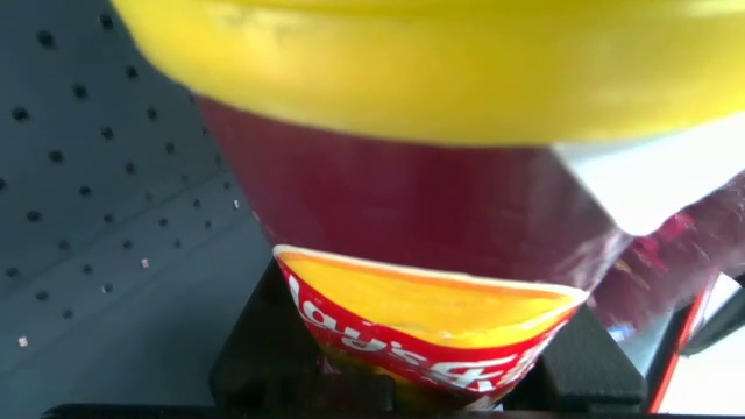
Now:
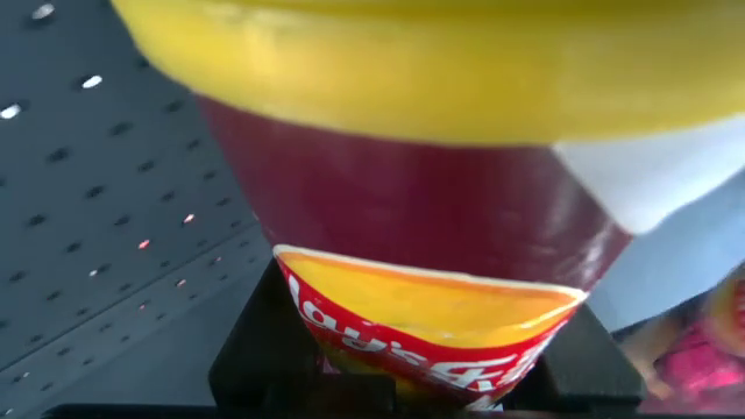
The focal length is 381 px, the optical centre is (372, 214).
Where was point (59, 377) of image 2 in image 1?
[4, 351]
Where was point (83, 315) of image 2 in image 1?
[30, 270]
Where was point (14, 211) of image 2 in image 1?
out of view
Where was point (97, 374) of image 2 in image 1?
[49, 349]
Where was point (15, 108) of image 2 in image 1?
out of view
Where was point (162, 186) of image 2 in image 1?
[114, 116]
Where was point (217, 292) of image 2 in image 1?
[179, 257]
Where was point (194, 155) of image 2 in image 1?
[147, 83]
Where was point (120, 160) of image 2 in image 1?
[68, 76]
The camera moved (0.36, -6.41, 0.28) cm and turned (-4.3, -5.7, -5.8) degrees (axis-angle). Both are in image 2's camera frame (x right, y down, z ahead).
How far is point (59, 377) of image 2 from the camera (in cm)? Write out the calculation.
In image 1: (4, 351)
Lens distortion: small
With the camera's turn undone = (4, 351) rotated by (4.3, 5.7, 5.8) degrees = (68, 278)
Shift in y = 278 − 377 = -99 px
Pixels from centre = 278 − 214 = 64 px
Depth = (focal length × move down − pixels from centre × move ahead) / shift = (381 × (-6.41) − 64 × 0.28) / (-99) = (-2442.21 − 17.92) / (-99) = -2460.13 / (-99) = 24.8 cm
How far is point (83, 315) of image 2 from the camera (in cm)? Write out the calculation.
In image 1: (30, 270)
Lens distortion: small
With the camera's turn undone = (30, 270) rotated by (4.3, 5.7, 5.8) degrees = (92, 208)
Shift in y = 208 − 315 = -107 px
Pixels from centre = 208 − 214 = -6 px
Depth = (focal length × move down − pixels from centre × move ahead) / shift = (381 × (-6.41) − (-6) × 0.28) / (-107) = (-2442.21 − (-1.68)) / (-107) = -2440.53 / (-107) = 22.8 cm
